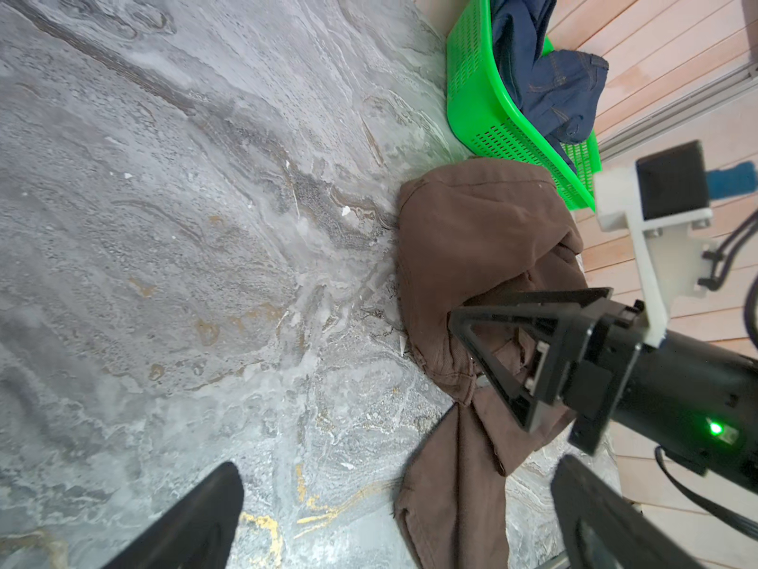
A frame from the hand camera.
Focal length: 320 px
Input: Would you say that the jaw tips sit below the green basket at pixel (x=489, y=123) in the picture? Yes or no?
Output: Yes.
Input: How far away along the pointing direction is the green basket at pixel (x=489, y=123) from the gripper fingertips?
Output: 40.7 cm or so.
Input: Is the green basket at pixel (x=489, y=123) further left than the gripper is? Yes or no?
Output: no
